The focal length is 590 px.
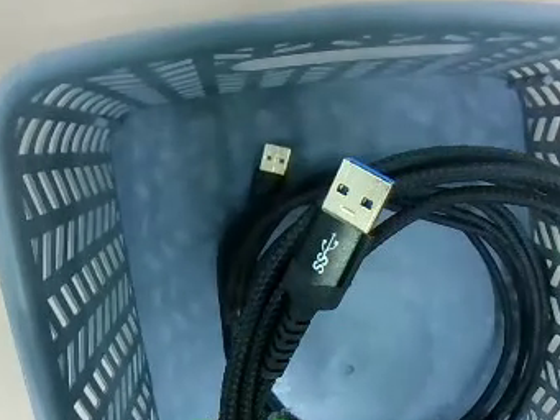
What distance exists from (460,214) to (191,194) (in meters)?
0.125

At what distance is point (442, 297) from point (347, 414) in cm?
7.8

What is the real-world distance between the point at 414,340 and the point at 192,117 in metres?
0.154

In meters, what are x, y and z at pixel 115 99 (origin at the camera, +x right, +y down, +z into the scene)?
(-0.060, -0.042, 0.212)

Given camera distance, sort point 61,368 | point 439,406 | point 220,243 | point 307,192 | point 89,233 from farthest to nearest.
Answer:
point 439,406 > point 220,243 > point 307,192 > point 89,233 > point 61,368

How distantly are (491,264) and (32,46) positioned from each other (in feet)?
0.804

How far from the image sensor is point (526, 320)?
278 millimetres

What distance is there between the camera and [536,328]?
0.273 m

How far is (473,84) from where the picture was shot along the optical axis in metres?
0.275

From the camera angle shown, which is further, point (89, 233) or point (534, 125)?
point (534, 125)

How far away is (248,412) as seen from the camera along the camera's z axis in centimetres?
13.6

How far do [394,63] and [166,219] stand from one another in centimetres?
12.4

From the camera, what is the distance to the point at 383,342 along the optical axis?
290 millimetres

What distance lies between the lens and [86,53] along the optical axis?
14.1 centimetres

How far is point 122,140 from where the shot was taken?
0.264m

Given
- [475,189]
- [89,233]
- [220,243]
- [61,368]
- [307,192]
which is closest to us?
[475,189]

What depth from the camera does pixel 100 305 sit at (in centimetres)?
21.5

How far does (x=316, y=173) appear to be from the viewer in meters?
0.275

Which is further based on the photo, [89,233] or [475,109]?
[475,109]

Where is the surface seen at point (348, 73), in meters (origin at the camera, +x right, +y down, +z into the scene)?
(0.029, -0.058, 0.245)

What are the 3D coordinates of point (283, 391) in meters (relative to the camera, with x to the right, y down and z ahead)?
(0.002, 0.091, 0.290)
